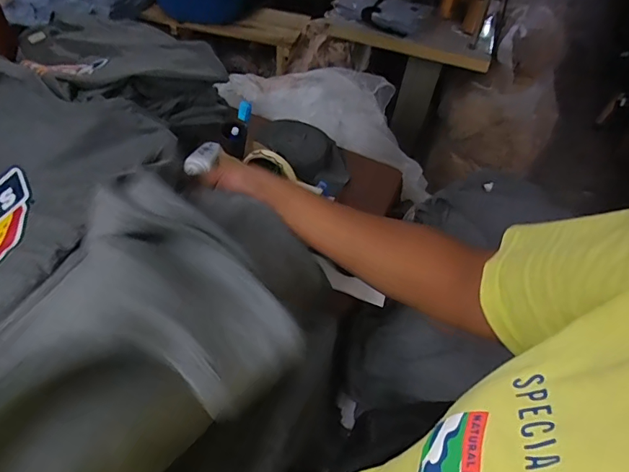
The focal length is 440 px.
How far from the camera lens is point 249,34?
181.6cm

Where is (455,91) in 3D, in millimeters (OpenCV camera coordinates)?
(440, -451, 1382)

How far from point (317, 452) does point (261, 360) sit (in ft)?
1.635

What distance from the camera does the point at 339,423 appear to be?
2.450 ft

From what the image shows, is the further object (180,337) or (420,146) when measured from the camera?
(420,146)

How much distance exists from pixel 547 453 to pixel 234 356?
17.6 cm

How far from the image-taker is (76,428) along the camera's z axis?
271 millimetres

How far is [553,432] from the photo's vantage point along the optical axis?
0.668 feet

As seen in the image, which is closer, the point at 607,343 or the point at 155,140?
the point at 607,343

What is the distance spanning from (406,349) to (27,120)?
2.011 feet

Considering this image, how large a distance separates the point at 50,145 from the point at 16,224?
0.117m

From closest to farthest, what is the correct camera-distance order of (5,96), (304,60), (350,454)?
(350,454), (5,96), (304,60)

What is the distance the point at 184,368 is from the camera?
0.254 meters

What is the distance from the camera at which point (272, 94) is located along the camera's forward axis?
97.0 centimetres

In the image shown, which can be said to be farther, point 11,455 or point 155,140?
point 155,140

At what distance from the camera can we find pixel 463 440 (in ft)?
0.745

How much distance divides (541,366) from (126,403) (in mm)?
256

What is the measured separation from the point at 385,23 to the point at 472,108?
1.240ft

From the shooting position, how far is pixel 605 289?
9.79 inches

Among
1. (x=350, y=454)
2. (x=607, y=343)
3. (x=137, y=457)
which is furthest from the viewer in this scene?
(x=350, y=454)

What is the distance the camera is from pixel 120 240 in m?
0.323

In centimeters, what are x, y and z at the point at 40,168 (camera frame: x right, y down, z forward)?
(-38.5, -9.5, 62.4)

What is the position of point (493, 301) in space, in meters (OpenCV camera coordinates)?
(0.138, 0.050, 0.342)
